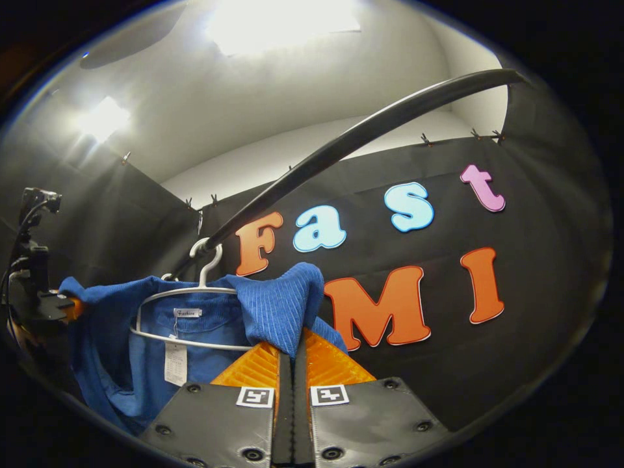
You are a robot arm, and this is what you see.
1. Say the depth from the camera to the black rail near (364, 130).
Around 0.134 meters.
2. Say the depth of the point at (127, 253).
Around 0.693 meters.
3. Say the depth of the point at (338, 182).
Around 1.023 meters.
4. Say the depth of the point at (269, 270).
Around 0.890 meters.
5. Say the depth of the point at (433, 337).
Around 0.546 meters.
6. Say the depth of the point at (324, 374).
Around 0.080 meters.
